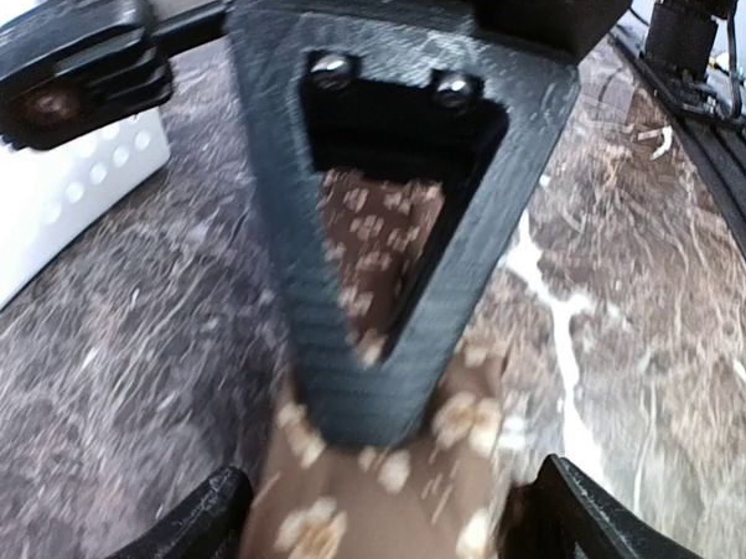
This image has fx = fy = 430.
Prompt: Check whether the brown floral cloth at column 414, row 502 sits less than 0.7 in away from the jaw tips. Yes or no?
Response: No

